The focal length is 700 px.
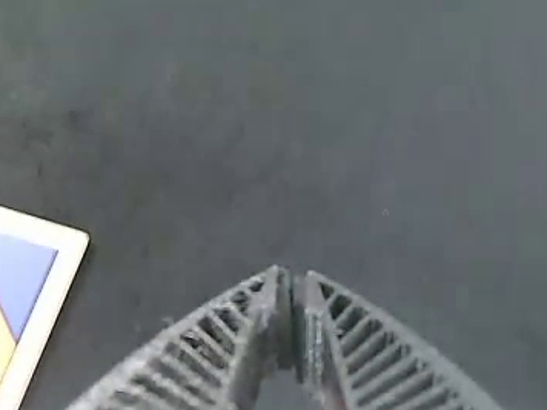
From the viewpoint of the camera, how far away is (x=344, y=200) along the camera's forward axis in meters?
0.395

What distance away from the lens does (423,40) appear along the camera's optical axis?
44.0 cm

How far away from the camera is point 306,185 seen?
1.295ft

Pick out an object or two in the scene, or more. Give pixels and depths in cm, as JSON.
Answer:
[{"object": "tray", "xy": [40, 330], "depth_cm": 34.0}]

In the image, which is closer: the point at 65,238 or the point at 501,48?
the point at 65,238

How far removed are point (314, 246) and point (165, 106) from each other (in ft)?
0.385

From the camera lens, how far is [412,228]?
15.48 inches

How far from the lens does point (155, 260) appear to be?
364 millimetres

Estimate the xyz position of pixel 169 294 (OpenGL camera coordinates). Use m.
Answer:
(-0.052, -0.045, -0.358)

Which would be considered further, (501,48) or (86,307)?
(501,48)

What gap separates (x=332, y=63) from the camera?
16.79 inches

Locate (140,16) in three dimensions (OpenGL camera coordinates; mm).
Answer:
(-79, 113, -423)

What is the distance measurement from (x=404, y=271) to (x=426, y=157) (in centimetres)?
7.3

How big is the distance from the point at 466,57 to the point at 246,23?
5.61 inches

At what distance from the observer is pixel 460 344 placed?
372mm

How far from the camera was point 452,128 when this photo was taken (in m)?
0.419

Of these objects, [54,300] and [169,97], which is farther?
[169,97]

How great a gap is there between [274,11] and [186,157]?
0.115m
